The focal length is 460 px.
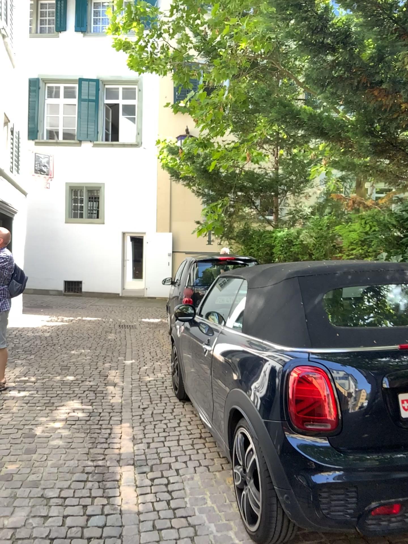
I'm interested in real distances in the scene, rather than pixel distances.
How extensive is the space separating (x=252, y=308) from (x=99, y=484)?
150 cm

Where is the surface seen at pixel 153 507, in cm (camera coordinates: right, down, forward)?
(-30, 138, 265)

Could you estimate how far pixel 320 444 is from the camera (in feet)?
6.47

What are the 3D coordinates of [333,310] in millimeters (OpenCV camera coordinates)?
(655, 203, 2320)

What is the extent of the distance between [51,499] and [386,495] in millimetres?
1890

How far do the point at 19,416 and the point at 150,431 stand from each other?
3.89 ft

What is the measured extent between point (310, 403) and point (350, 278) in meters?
0.82

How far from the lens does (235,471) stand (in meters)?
2.54

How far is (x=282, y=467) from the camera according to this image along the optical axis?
79.2 inches

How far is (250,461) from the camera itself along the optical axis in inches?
89.7

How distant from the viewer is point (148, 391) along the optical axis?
4.98 meters

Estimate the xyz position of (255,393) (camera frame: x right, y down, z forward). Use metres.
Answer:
(0.24, 0.59, 2.19)

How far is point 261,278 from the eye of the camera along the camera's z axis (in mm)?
2721

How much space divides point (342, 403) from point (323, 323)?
0.41 metres

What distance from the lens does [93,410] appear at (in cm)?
430

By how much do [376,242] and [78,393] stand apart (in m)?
3.44

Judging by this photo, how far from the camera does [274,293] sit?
2588 mm

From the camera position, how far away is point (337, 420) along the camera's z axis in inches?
78.7
